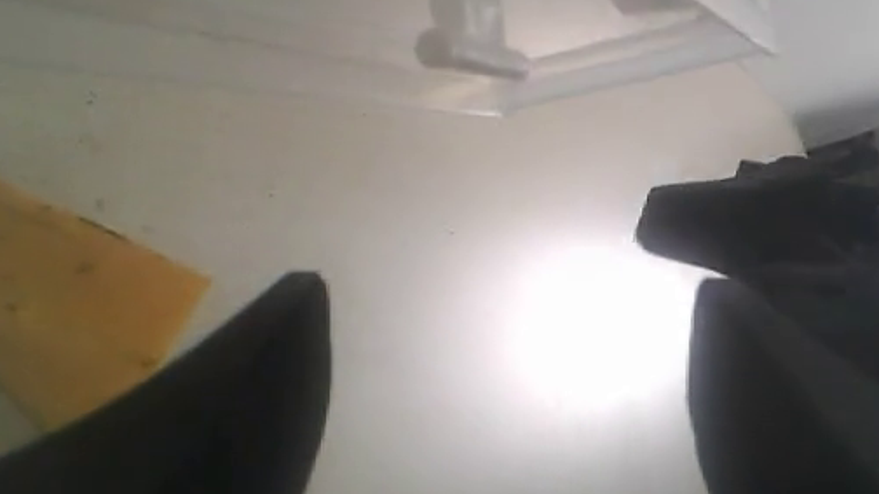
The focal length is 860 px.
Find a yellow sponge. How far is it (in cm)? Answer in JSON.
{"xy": [77, 301], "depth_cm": 21.3}
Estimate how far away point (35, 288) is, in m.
0.212
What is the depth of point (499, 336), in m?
0.469
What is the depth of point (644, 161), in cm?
83.6
